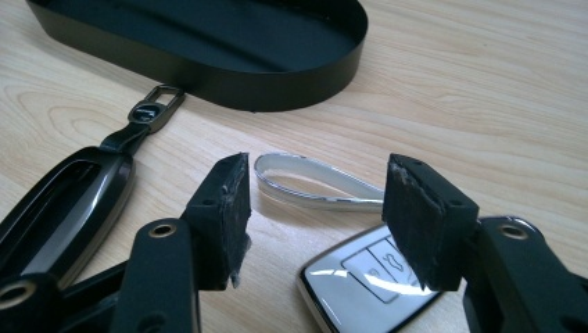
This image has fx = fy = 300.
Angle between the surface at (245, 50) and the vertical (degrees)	90 deg
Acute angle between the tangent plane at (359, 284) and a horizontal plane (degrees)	3 deg
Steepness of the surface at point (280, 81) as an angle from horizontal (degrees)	87 deg
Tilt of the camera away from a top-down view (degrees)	39 deg
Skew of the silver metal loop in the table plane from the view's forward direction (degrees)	81 deg
